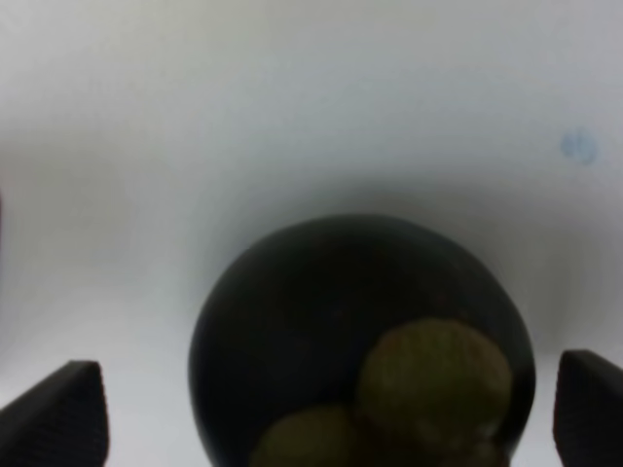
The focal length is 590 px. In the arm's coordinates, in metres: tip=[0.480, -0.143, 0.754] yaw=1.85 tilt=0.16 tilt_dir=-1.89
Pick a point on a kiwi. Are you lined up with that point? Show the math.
Kiwi: pixel (435, 381)
Going straight down, the gripper lands at: (342, 335)
Offset right in the picture ≈ 0.017 m
Offset up in the picture ≈ 0.020 m (measured in the arm's xy plane; from this camera angle, the point appears below the landing spot)
Picture right, in the arm's axes = (cos(yaw), sin(yaw)) = (cos(1.85), sin(1.85)) = (-0.276, 0.961)
Picture up, in the arm's axes = (-sin(yaw), cos(yaw)) = (-0.961, -0.276)
Move = offset right × picture right + offset up × picture up = 0.017 × (-0.276, 0.961) + 0.020 × (-0.961, -0.276) = (-0.024, 0.011) m
Goal = tip + move = (0.480, -0.143) + (-0.024, 0.011) = (0.456, -0.132) m
Length of the move = √((-0.024)² + 0.011²) = 0.026 m
Lined up (within 0.02 m)? 0.026 ≥ 0.02, so no
